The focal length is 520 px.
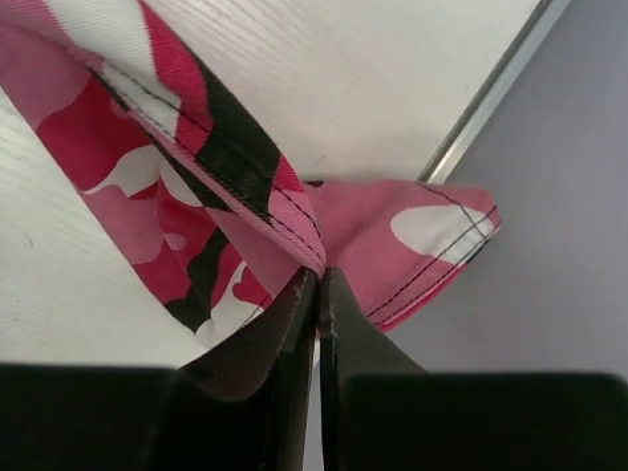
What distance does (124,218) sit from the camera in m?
0.233

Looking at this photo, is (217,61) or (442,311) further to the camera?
(442,311)

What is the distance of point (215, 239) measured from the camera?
24.2 cm

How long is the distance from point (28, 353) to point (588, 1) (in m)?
0.337

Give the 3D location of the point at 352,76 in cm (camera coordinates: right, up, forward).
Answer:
(1.8, 7.5, 24.3)

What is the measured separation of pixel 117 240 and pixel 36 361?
0.075 metres

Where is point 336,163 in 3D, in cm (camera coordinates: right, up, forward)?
(1.1, 3.6, 25.9)

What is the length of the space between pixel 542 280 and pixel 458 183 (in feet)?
0.238

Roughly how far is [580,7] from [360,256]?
0.183 m

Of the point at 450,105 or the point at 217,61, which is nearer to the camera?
the point at 217,61

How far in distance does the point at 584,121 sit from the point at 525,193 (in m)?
0.047

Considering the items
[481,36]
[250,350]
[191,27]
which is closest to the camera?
[250,350]

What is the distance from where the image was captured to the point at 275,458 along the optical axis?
62mm

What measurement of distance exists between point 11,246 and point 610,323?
25.7 cm

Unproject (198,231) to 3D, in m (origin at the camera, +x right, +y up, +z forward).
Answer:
(-0.053, 0.002, 0.241)

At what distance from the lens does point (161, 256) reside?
0.245 m

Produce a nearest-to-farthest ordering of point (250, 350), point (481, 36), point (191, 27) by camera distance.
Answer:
point (250, 350), point (191, 27), point (481, 36)

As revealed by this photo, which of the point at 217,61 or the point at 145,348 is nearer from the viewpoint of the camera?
the point at 217,61

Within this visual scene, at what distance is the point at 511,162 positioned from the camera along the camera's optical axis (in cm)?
28.3

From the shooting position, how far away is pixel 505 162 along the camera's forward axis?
11.23 inches

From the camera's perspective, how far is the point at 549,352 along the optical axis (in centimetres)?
22.9

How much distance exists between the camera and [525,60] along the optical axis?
27.1cm

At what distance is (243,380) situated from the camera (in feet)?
0.234
